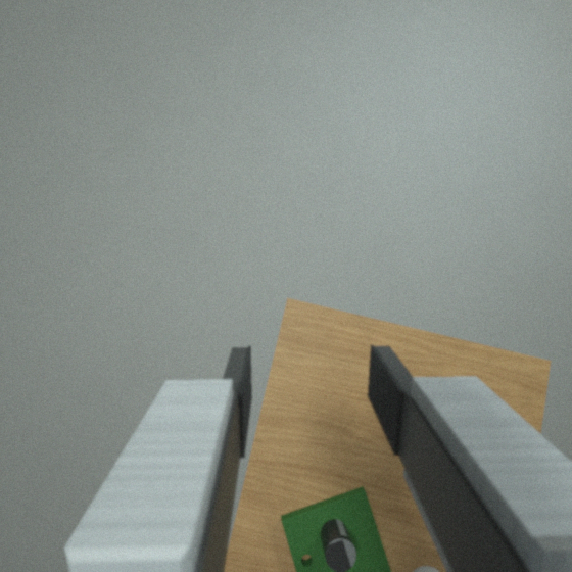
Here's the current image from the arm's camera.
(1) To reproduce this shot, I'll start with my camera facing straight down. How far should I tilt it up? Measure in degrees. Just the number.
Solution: 7
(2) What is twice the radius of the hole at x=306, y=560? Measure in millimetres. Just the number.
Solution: 11
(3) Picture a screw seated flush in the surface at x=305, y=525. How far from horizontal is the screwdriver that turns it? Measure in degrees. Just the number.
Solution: 90
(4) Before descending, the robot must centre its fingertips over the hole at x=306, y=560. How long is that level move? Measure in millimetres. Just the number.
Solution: 207
